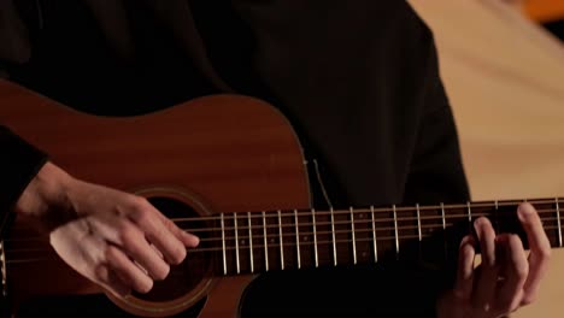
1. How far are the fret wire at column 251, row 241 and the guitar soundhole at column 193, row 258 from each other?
about 0.056 meters
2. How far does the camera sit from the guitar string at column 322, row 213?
about 1.050 meters
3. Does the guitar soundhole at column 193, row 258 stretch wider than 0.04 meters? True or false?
true
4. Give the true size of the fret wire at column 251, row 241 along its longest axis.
about 0.055 meters
